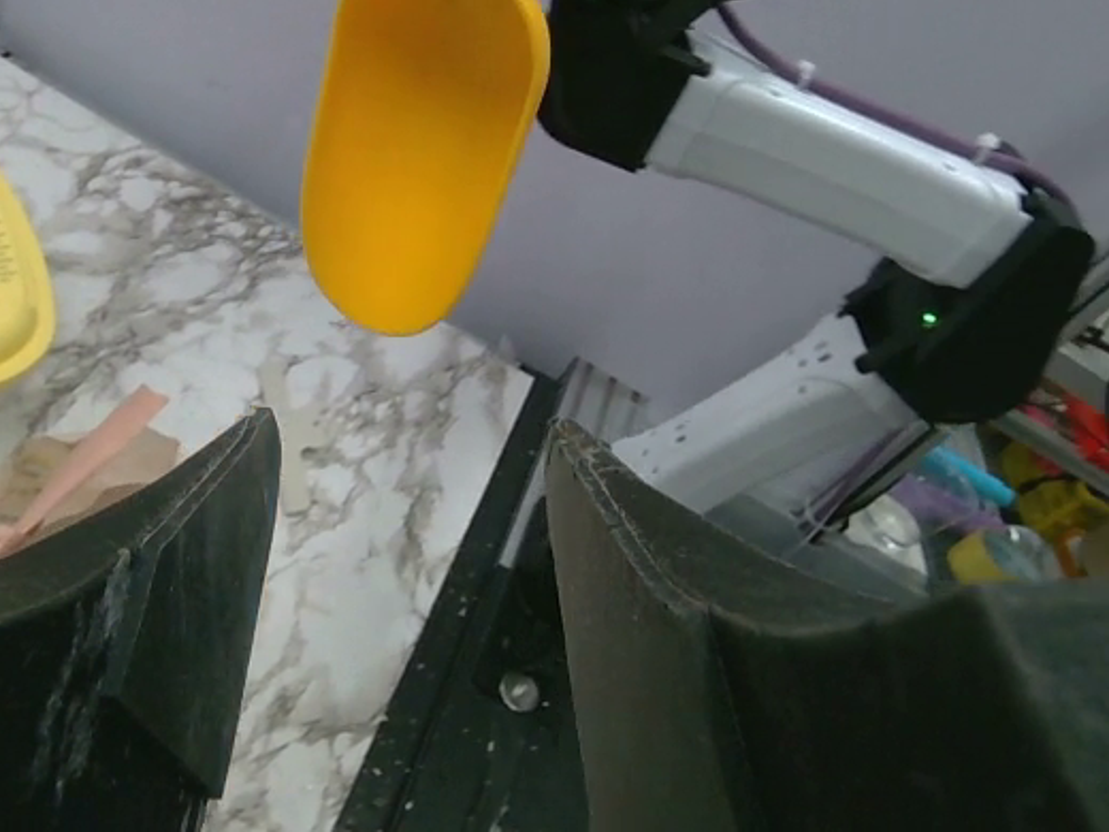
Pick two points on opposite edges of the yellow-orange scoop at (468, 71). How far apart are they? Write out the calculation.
Actual size ~ 6.0 cm
Endpoints: (331, 44), (544, 87)
Apparent size = sqrt((544 - 331)**2 + (87 - 44)**2) = 217 px
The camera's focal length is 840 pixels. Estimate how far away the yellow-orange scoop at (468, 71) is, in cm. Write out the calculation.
Distance = focal length * actual size / apparent size = 840 * 6.0 / 217 = 23.2 cm
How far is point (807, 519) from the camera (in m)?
0.869
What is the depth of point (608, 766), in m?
0.091
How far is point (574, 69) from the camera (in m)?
0.350
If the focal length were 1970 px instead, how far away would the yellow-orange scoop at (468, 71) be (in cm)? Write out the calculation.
Distance = focal length * actual size / apparent size = 1970 * 6.0 / 217 = 54.5 cm
